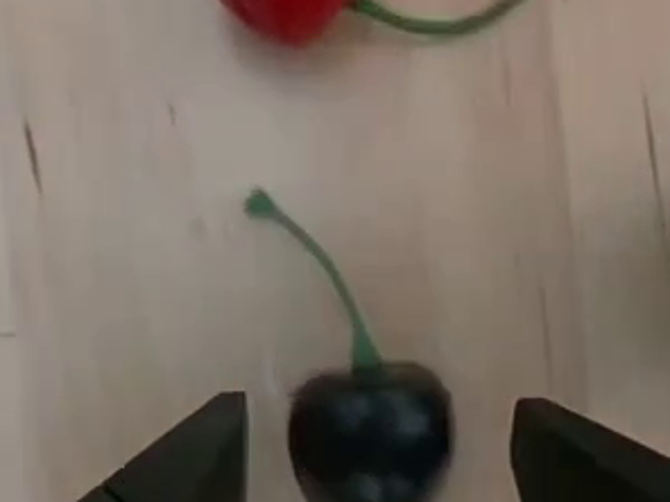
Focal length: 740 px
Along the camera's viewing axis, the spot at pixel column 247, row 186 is 12 cm out.
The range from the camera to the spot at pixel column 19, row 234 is 12 cm.
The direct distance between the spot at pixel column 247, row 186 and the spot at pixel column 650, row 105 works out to 7 cm.
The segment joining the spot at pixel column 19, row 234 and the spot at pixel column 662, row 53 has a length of 11 cm.
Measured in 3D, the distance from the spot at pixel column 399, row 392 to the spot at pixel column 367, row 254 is 3 cm.
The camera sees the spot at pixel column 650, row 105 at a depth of 12 cm.
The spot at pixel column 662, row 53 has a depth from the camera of 13 cm.
